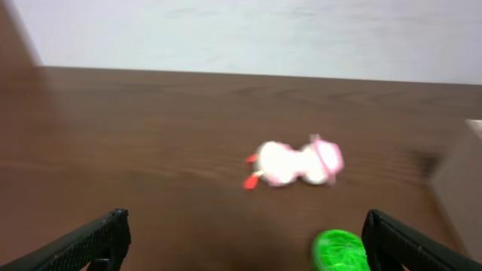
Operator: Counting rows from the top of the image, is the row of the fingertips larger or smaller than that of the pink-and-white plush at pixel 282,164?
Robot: Larger
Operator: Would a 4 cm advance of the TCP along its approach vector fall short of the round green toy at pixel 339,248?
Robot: Yes
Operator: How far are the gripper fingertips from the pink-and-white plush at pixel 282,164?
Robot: About 21.1 cm
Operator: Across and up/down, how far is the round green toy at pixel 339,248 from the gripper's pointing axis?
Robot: 9.1 cm to the right, then 12.2 cm down
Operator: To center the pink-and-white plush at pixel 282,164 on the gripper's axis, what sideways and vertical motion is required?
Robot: 4.8 cm to the right, then 9.2 cm down
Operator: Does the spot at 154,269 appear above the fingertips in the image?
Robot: No
